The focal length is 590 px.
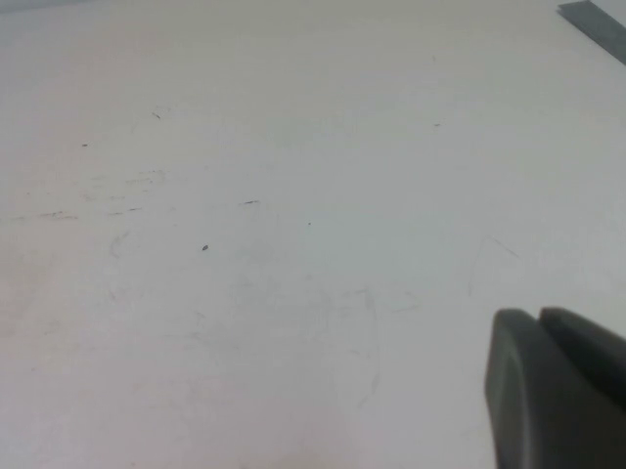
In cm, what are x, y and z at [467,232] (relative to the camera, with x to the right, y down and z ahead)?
(9.8, -1.0, 37.4)

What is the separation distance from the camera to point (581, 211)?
1.245ft

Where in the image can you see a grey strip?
[597,24]

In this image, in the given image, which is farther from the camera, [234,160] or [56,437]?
[234,160]

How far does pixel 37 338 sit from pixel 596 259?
317 millimetres

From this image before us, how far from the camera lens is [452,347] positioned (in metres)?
0.313

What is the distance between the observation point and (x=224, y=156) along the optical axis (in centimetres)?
43.9

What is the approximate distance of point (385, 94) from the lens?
1.623 feet

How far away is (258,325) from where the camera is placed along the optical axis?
1.071 feet

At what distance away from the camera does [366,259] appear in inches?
14.17

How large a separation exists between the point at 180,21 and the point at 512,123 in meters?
0.359

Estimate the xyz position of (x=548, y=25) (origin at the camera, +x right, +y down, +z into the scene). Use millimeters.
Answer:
(224, -210, 566)

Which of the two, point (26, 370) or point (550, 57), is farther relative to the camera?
point (550, 57)

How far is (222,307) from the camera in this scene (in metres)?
0.336

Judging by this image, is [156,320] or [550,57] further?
[550,57]

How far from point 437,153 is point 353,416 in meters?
0.221

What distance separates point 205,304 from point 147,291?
0.036m

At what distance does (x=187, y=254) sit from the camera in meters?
0.364
